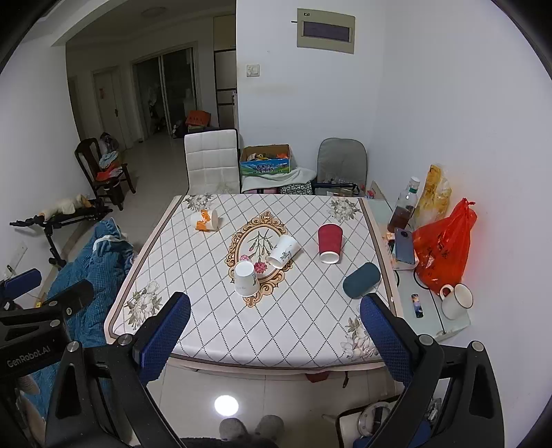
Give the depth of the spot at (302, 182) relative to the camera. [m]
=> 1.48 m from the camera.
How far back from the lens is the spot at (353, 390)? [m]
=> About 0.92 m.
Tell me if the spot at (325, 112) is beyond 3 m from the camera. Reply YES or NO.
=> NO
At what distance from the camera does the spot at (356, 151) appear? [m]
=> Somewhere near 1.48 m.
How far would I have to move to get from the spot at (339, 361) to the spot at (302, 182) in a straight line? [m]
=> The distance is about 1.24 m.
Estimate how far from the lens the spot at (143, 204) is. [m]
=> About 2.23 m from the camera.
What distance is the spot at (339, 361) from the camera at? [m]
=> Looks like 0.46 m.
